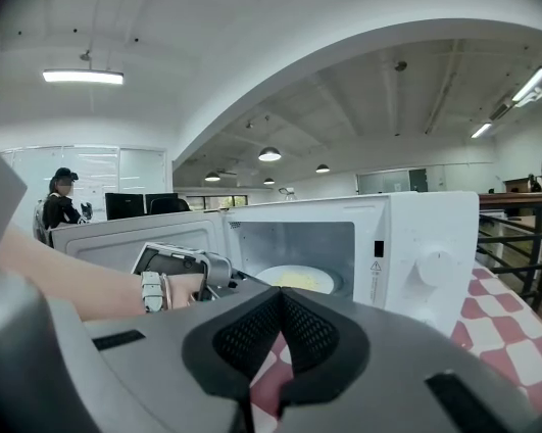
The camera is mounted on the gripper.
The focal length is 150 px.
Input: In terms of distance from the camera, does point (338,156) exceed point (304,169)?
1. No
2. Yes
Output: 1.
Input: distance camera point (210,111)
1. 69 centimetres
2. 112 centimetres
3. 183 centimetres
Output: 3.
Input: Measure the straight-line distance from point (338,156) to point (182,297).
1. 290 centimetres
2. 568 centimetres
Output: 2.
Input: How much extra depth does point (182,297) have over point (200,322)?
1. 11 centimetres
2. 6 centimetres
3. 22 centimetres
4. 3 centimetres
Output: 2.
